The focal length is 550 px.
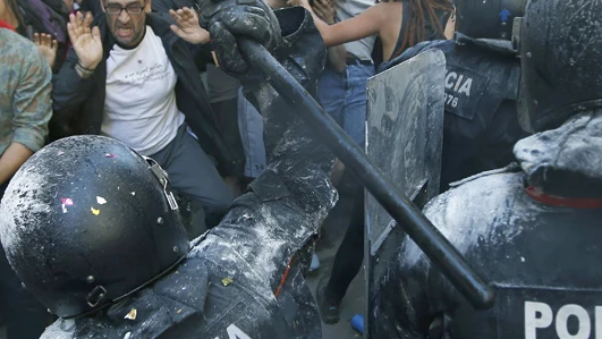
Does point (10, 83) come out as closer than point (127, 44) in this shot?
Yes

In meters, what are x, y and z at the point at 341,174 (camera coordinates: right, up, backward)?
(0.25, -0.02, -3.55)

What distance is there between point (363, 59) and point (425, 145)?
163 cm

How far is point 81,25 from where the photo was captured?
108 inches

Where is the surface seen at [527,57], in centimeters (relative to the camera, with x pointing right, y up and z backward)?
(48, 24, -121)

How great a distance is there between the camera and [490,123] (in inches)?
84.1

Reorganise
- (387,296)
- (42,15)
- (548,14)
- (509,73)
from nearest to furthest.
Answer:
(548,14) → (387,296) → (509,73) → (42,15)

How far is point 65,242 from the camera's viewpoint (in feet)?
3.92

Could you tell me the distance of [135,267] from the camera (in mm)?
1266

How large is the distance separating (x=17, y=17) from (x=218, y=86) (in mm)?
1394

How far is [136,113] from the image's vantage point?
306 centimetres

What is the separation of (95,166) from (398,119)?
89 centimetres

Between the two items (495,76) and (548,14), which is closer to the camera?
(548,14)

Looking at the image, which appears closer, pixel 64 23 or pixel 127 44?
pixel 127 44

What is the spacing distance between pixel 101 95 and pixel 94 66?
21cm

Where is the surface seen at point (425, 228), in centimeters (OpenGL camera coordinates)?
(22, -10, -103)

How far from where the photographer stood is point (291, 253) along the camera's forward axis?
1564 mm

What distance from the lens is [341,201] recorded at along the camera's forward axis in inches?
173

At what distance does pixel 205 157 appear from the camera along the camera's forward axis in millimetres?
3364

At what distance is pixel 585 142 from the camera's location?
3.10ft

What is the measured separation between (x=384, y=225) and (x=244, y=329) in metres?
0.66

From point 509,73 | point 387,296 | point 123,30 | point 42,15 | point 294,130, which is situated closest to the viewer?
point 387,296

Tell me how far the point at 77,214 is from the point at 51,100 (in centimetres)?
169
